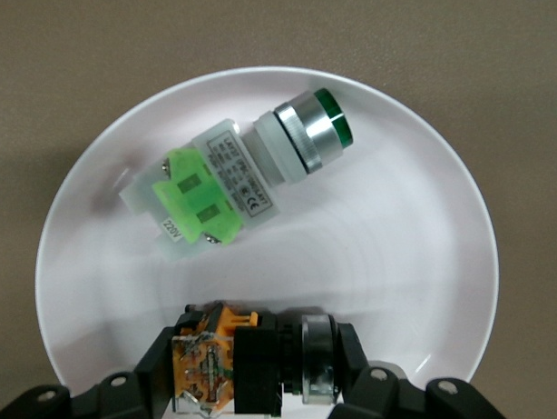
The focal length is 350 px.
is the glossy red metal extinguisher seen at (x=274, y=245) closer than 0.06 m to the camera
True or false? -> not in this picture
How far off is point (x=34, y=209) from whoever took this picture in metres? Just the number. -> 0.147
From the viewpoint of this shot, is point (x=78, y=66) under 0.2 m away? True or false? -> true
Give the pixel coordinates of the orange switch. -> (x=239, y=367)
